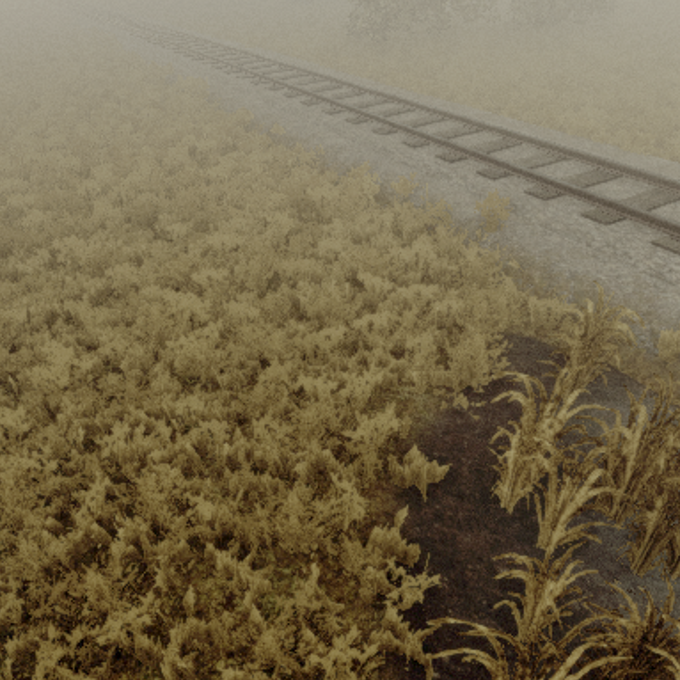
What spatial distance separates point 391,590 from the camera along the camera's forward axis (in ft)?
17.7

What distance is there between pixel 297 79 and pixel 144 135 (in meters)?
6.58

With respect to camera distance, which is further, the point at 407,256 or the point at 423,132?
the point at 423,132

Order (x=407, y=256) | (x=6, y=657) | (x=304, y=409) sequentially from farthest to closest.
(x=407, y=256)
(x=304, y=409)
(x=6, y=657)

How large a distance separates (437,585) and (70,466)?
4066mm

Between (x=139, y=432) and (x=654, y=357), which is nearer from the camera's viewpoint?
(x=139, y=432)

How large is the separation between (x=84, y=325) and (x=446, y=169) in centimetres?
802

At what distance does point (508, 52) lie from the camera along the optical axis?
2266 centimetres

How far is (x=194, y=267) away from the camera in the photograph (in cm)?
927

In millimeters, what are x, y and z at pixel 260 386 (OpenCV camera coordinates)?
(-984, 526, 6701)

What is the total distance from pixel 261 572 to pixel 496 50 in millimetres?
22811

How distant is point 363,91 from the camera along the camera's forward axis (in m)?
17.4

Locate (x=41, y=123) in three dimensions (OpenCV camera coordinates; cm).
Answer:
(-958, -696, 1644)

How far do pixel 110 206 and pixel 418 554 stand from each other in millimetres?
9123

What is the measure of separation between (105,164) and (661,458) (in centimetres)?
1296

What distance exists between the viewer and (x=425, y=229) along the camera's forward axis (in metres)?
10.8

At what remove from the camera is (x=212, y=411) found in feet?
22.9

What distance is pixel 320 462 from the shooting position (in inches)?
257

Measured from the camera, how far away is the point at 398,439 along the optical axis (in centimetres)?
704

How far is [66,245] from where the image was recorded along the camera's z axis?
10433mm

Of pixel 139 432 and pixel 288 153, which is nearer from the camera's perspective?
pixel 139 432

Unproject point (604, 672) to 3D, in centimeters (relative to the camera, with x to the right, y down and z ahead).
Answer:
(165, 213, 423)

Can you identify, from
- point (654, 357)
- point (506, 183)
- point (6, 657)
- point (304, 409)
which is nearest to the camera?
point (6, 657)
